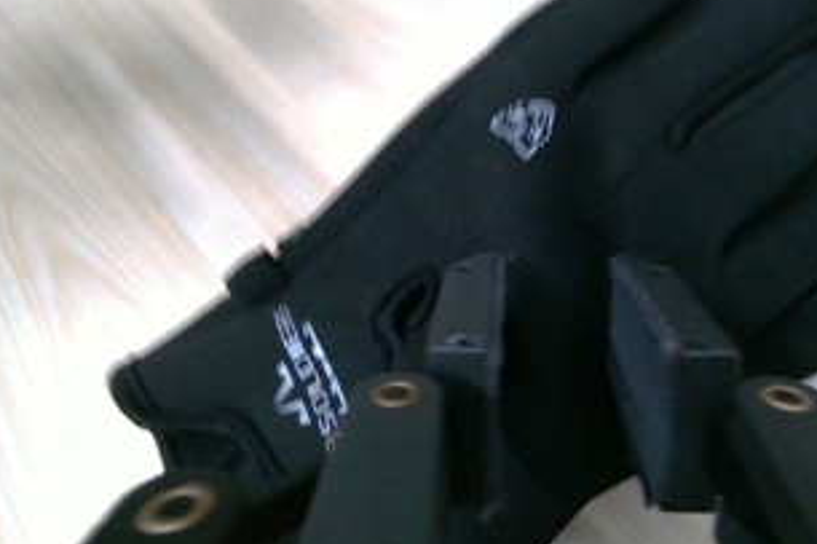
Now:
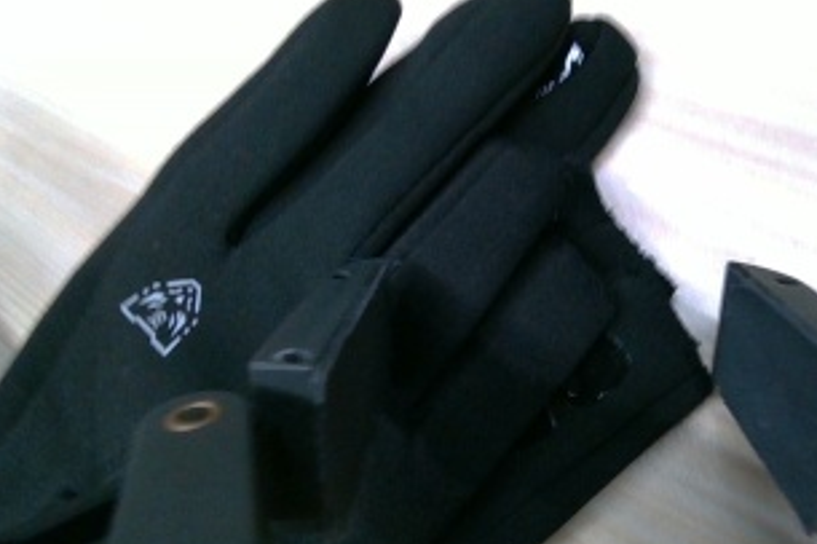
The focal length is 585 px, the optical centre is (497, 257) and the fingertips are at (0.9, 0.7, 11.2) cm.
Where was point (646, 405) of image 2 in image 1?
out of view
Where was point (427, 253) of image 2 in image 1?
[745, 129]
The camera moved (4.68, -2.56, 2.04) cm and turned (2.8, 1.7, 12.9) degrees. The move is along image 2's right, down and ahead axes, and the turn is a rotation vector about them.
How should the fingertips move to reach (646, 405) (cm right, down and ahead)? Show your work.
Same point in image 1: out of view, so can't triangulate
Depth by eye ≈ 8.7 cm
Right of the camera = (x - centre x) * depth / focal length = (646 - 497) * 8.7 / 585 = 2.2 cm
Down from the camera = (y - centre y) * depth / focal length = (405 - 257) * 8.7 / 585 = 2.2 cm
Offset = (right, down, depth) - fingertips = (2.2, 2.2, 8.7) - (0.9, 0.7, 11.2) = (1.3, 1.5, -2.5) cm
Would the fingertips close on that exact spot? maybe
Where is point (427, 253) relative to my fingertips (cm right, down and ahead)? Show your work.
Same point in image 1: (745, 129)
Lens distortion: small
With the camera's turn undone = (745, 129) rotated by (-2.8, -1.7, -12.9) degrees = (692, 111)
Disparity in x = 692 - 427 = 265 px
Pixels from centre = 692 - 497 = 195 px
Depth = (focal length * move right - pixels from centre * move ahead) / disparity = (585 * 4.68 - 195 * 2.04) / 265 = (2737.8 - 397.8) / 265 = 2340 / 265 = 8.8 cm
Right of the camera = (x - centre x) * depth / focal length = (427 - 497) * 8.8 / 585 = -1.1 cm
Down from the camera = (y - centre y) * depth / focal length = (253 - 257) * 8.8 / 585 = -0.1 cm
Offset = (right, down, depth) - fingertips = (-1.1, -0.1, 8.8) - (0.9, 0.7, 11.2) = (-2.0, -0.8, -2.4) cm
Would the fingertips close on that exact spot? maybe
